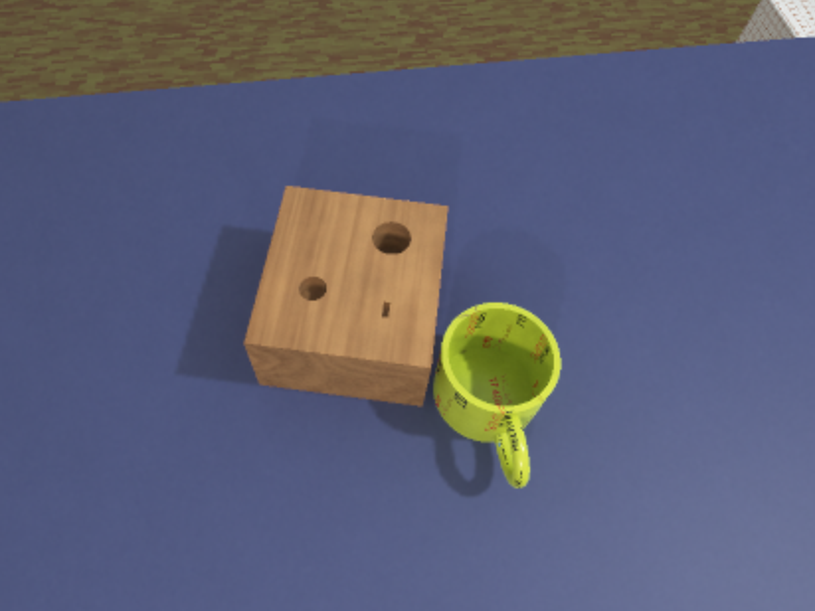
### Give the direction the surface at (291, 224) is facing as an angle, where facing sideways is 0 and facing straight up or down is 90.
90 deg

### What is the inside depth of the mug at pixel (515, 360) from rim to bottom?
6 centimeters

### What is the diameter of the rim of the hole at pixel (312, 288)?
2 centimeters

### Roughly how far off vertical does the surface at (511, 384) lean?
90 deg

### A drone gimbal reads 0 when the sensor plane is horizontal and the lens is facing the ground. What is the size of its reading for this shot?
28 deg

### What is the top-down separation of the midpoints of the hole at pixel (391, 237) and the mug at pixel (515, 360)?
11 centimeters

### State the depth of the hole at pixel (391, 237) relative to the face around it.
3 centimeters

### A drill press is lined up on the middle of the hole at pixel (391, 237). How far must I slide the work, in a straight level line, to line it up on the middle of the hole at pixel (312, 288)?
6 centimeters

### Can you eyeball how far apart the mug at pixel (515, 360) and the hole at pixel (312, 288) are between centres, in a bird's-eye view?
13 centimeters

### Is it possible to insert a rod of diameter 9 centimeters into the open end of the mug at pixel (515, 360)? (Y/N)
N

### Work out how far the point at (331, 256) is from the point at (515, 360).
16 centimeters

